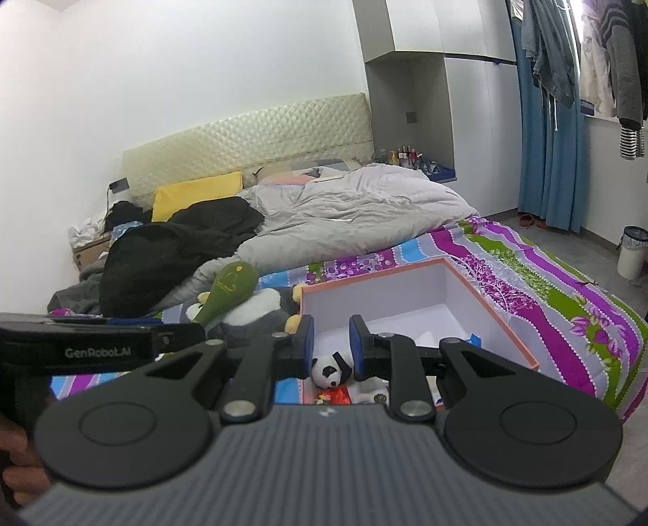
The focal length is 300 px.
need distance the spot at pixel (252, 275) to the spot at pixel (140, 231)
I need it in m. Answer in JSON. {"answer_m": 0.495}
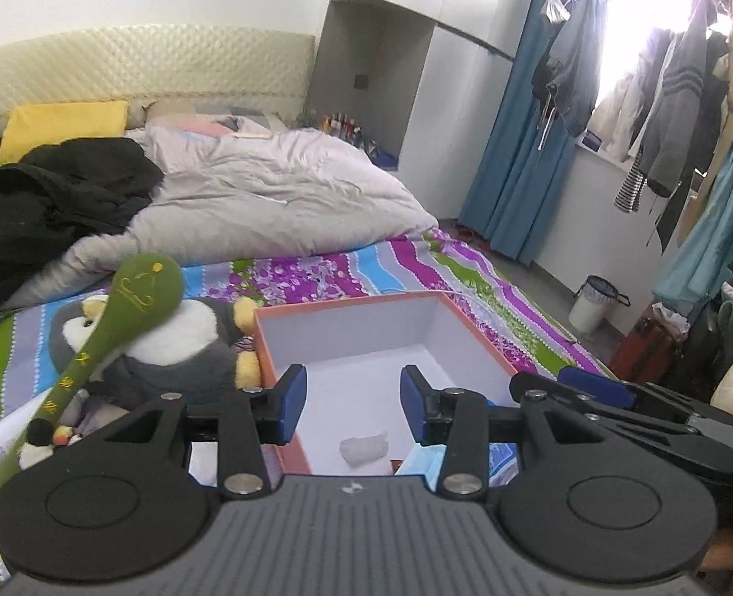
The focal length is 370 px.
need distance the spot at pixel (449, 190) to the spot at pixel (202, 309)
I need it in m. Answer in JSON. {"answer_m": 2.147}
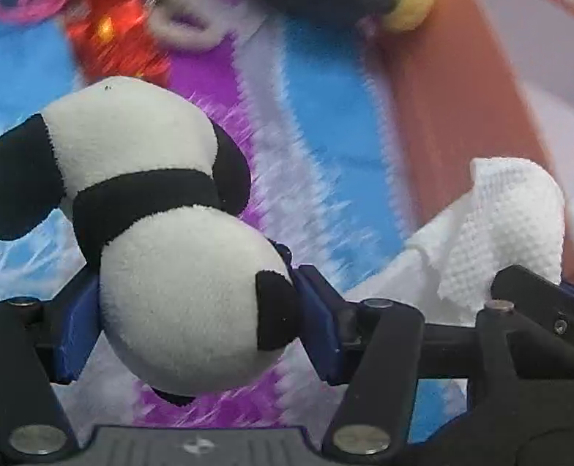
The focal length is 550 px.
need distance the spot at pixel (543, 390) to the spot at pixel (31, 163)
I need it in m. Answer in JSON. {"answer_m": 0.138}
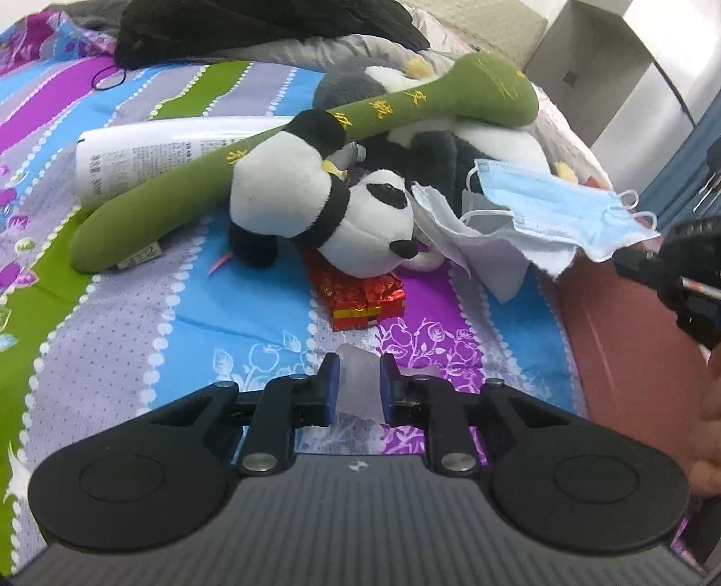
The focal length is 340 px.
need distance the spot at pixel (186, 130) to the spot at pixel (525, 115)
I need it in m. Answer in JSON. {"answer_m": 0.305}
